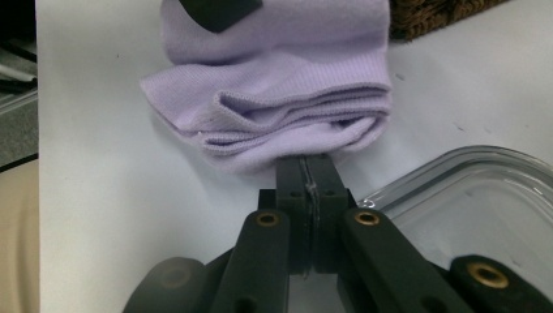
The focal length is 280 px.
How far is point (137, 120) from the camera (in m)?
0.140
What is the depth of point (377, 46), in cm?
8.6
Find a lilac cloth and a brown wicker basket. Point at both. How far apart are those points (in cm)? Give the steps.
Lilac cloth: pixel (271, 93), depth: about 9.2 cm
Brown wicker basket: pixel (419, 16), depth: about 13.1 cm
Difference across the image: about 8.2 cm
Depth difference = 13.1 - 9.2 = 3.9 cm
Distance = sqrt(difference across the image^2 + depth difference^2) = sqrt(8.2^2 + 3.9^2) = 9.1 cm
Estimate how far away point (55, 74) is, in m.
0.163
